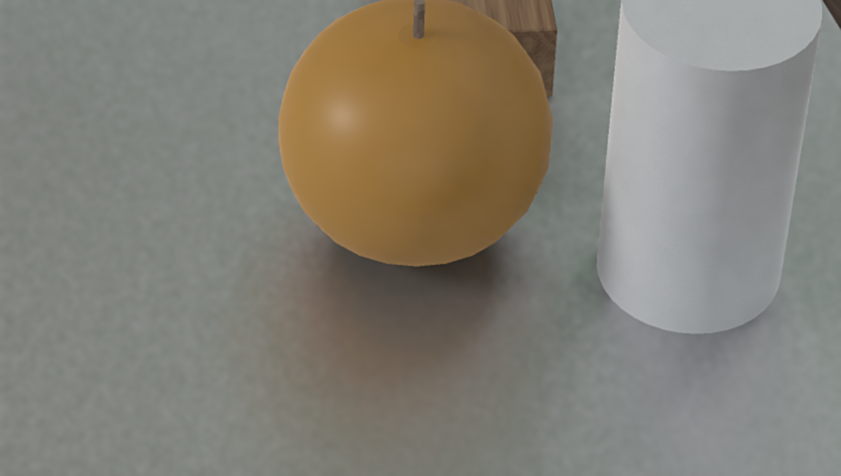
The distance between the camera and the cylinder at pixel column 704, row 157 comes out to 0.627 m.
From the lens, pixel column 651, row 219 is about 0.646 m away.
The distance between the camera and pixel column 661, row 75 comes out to 0.617 m.
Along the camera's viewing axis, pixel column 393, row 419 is 0.646 m out.
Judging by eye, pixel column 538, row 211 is 0.695 m from the camera.
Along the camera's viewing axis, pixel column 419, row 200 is 0.643 m out.
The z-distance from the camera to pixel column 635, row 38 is 0.619 m.
